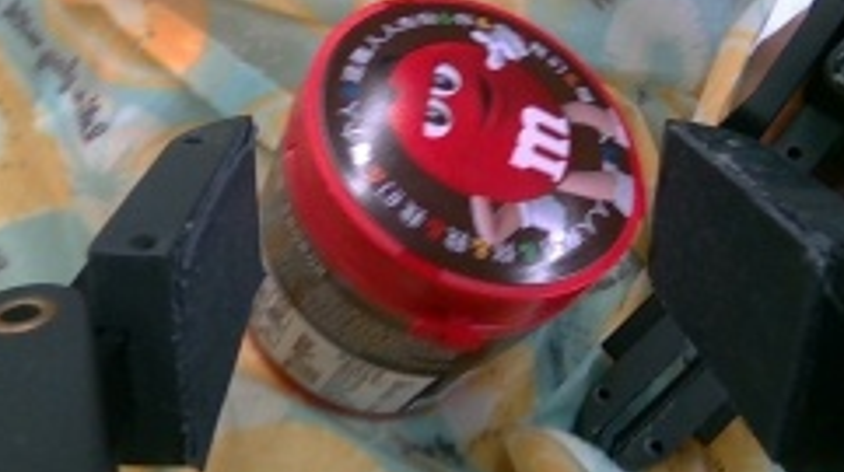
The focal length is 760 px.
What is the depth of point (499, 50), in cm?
14.4
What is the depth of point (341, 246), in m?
0.123
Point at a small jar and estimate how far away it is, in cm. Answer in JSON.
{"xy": [450, 215], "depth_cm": 12.1}
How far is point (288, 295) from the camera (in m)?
0.145
